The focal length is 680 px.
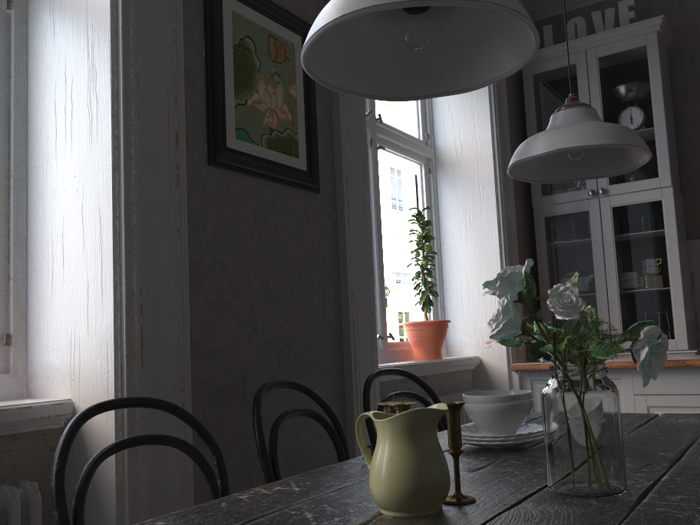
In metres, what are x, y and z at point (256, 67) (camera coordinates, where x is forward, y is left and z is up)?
(2.20, 0.30, 0.62)

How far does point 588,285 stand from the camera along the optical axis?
12.9ft

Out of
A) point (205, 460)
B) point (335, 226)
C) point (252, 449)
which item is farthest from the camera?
point (335, 226)

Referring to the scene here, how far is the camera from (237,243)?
2050 mm

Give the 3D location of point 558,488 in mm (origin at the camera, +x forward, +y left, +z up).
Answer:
(1127, -352, -382)

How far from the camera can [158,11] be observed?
6.09 ft

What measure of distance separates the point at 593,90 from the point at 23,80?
315 centimetres

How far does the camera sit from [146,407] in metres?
1.53

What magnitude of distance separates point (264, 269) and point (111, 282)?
1.82ft

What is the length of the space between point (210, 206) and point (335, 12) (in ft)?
3.58

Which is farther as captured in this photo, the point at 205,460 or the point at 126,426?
the point at 126,426

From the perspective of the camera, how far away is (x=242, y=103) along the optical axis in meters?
2.13

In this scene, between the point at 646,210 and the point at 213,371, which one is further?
the point at 646,210

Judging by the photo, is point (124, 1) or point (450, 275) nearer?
point (124, 1)

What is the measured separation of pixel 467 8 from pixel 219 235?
1.10 meters

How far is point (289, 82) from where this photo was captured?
7.67 ft

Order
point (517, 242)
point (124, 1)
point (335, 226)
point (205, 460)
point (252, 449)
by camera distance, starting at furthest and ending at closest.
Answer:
point (517, 242) → point (335, 226) → point (252, 449) → point (124, 1) → point (205, 460)

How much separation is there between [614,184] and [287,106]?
2338mm

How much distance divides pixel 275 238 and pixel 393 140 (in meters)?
1.65

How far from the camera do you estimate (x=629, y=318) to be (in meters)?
3.77

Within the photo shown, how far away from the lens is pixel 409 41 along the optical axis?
1088mm

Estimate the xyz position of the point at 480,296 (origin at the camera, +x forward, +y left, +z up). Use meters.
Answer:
(3.82, -0.74, -0.19)

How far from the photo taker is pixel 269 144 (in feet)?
7.25
